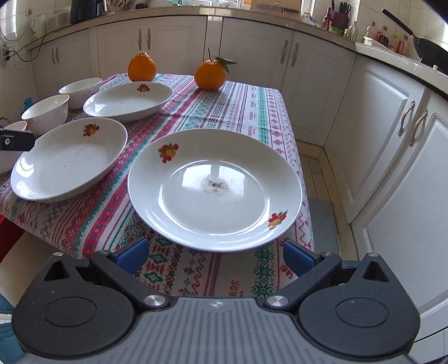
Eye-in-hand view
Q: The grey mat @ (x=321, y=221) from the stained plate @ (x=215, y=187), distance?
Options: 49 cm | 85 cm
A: 85 cm
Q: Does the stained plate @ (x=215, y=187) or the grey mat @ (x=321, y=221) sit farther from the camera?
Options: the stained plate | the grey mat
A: the grey mat
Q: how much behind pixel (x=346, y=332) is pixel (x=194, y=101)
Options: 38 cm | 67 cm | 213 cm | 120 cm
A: 38 cm
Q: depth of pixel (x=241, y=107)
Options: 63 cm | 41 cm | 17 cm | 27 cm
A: 41 cm
